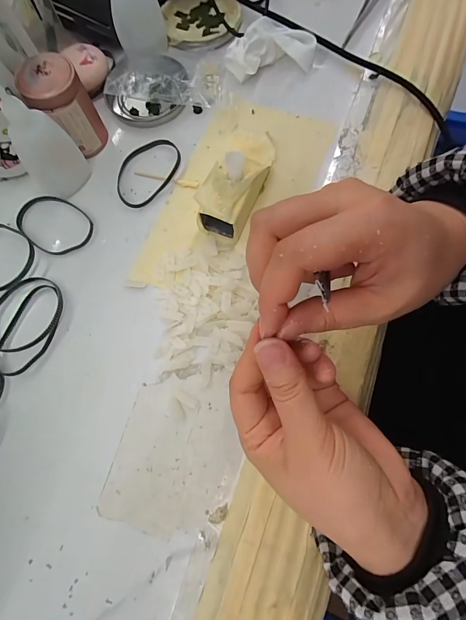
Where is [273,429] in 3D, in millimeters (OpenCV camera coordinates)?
(23, 66, 189)

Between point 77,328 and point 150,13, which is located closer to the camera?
point 77,328

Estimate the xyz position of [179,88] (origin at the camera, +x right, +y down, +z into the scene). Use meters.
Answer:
(-0.048, -0.201, 0.308)

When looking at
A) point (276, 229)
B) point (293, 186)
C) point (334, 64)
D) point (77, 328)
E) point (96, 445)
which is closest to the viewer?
point (276, 229)

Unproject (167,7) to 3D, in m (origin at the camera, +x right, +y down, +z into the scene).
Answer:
(-0.067, -0.310, 0.347)

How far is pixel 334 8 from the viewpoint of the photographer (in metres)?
0.348

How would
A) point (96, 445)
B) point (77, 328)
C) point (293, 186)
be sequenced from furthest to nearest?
point (293, 186)
point (77, 328)
point (96, 445)

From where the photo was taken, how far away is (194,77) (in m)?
0.309

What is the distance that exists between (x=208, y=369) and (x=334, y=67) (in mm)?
305

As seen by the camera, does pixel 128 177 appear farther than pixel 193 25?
No

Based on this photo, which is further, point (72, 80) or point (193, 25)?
point (193, 25)

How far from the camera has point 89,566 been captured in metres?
0.221

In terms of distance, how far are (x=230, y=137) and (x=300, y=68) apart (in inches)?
4.91

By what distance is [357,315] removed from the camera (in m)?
0.167

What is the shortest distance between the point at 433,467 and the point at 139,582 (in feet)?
0.639

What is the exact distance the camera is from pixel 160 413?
244mm

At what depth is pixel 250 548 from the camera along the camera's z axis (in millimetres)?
215

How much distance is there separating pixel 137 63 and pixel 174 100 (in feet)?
0.195

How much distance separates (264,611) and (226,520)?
52 millimetres

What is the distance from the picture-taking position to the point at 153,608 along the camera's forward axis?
211 millimetres

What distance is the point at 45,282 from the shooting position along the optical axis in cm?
27.3

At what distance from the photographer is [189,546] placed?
0.221m

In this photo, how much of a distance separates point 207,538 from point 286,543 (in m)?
0.051
